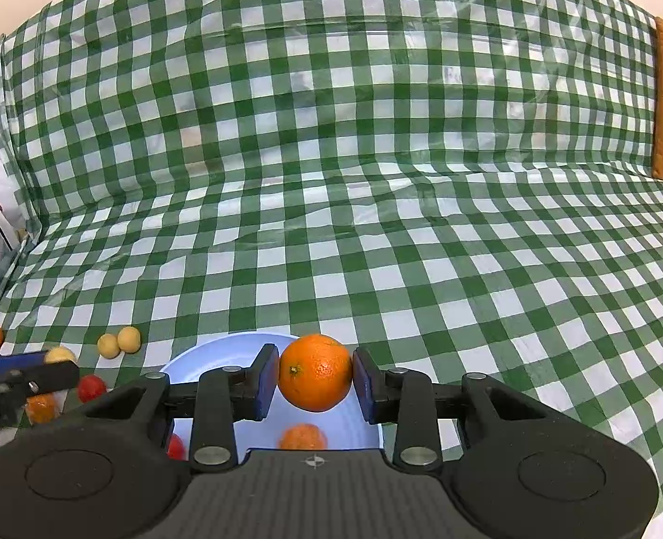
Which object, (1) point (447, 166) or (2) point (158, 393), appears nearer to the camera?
(2) point (158, 393)

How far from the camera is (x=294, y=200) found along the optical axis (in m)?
0.480

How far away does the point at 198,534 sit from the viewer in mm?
37

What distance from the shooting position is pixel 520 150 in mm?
547

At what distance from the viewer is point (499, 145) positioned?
0.542 m

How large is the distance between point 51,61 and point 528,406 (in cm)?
72.1

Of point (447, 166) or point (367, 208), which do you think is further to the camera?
point (447, 166)

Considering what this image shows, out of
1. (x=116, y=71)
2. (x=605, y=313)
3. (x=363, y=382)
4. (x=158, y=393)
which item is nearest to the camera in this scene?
(x=158, y=393)

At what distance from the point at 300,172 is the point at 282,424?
395 millimetres

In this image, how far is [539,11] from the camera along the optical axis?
0.422 metres

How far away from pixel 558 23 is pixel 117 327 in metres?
0.865

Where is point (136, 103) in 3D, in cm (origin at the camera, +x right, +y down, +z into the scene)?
(-30.2, -26.2, 44.1)

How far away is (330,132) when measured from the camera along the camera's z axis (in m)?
0.522

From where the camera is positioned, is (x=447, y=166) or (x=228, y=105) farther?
(x=447, y=166)

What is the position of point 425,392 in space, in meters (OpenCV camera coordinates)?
(0.024, 0.031, 0.083)

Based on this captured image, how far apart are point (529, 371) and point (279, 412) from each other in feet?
0.747

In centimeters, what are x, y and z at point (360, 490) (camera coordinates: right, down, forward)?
(0.5, 3.7, 5.0)

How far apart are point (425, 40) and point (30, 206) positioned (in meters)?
0.720

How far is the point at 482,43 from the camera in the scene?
0.454 m

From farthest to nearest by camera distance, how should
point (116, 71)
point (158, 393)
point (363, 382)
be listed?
point (116, 71)
point (363, 382)
point (158, 393)

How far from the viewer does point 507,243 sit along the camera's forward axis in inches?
15.94

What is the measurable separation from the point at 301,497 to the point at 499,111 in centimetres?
63.1

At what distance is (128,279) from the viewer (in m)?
0.386
